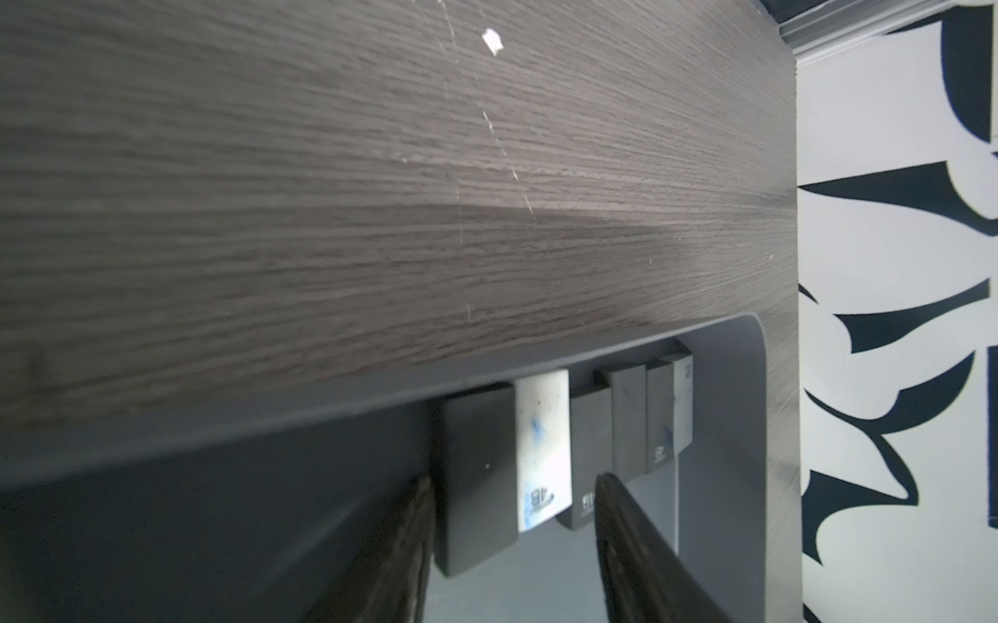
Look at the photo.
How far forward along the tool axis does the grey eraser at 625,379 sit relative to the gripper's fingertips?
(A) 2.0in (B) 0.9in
(A)
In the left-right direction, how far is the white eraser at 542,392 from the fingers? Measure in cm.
1.1cm right
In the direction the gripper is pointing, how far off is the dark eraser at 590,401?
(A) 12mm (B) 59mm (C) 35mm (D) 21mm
(C)
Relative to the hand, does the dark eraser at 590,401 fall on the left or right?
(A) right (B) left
(A)
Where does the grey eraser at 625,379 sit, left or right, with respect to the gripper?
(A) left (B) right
(B)
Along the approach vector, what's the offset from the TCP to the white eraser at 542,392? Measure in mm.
24mm
